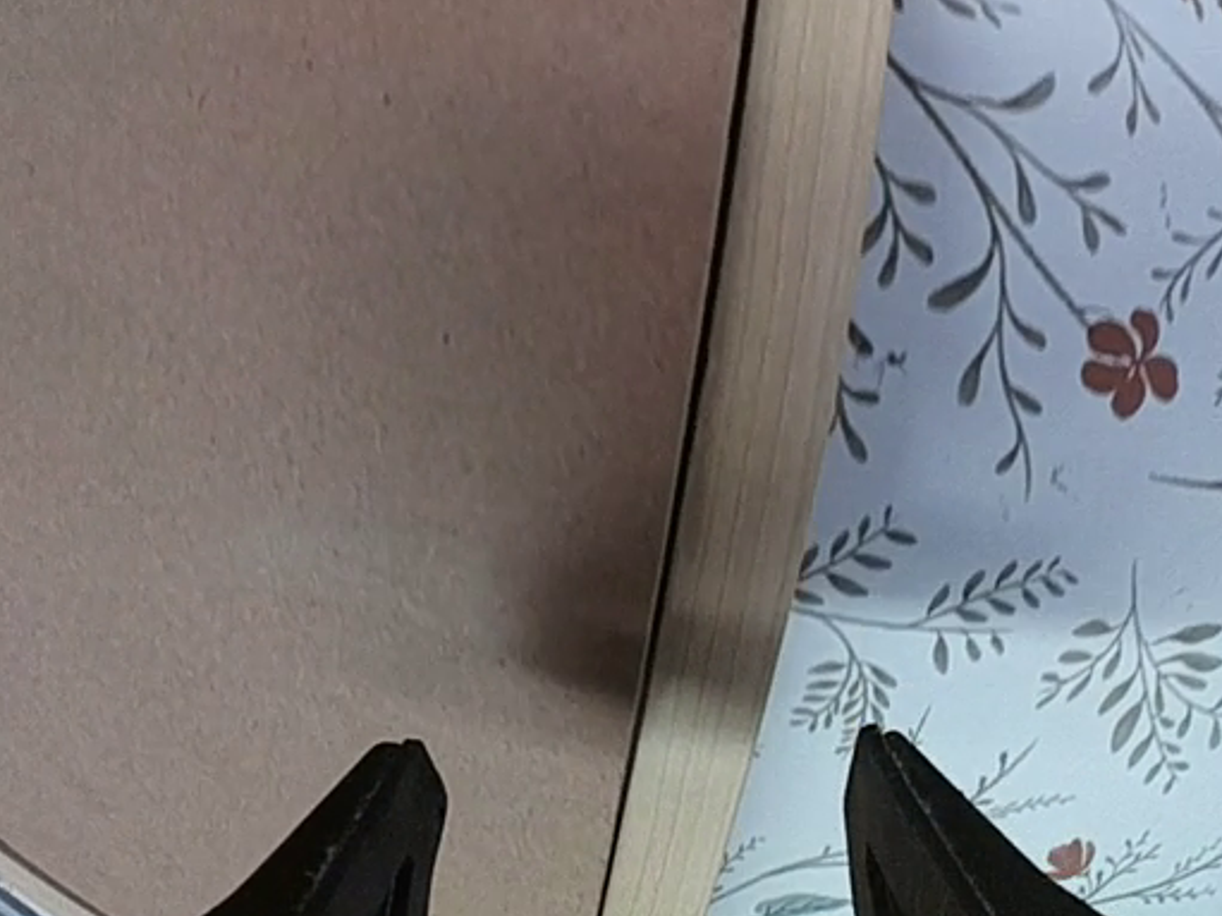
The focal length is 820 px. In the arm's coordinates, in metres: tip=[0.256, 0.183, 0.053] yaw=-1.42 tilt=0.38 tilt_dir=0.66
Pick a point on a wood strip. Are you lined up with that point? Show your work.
Wood strip: at (799, 187)
Going straight down, the gripper lands at: (669, 682)
Offset right in the image ≈ 0.019 m
Offset up in the image ≈ 0.074 m
Image right, in the arm's axes = (cos(yaw), sin(yaw)) = (cos(-1.42), sin(-1.42)) = (0.150, -0.989)
Image up, in the arm's axes = (-sin(yaw), cos(yaw)) = (0.989, 0.150)
Move = offset right × image right + offset up × image up = 0.019 × (0.150, -0.989) + 0.074 × (0.989, 0.150) = (0.076, -0.008) m
Goal = tip + move = (0.256, 0.183) + (0.076, -0.008) = (0.332, 0.175) m
Length of the move = √(0.076² + (-0.008)²) = 0.076 m
Lined up (within 0.02 m)? 0.076 ≥ 0.02, so no
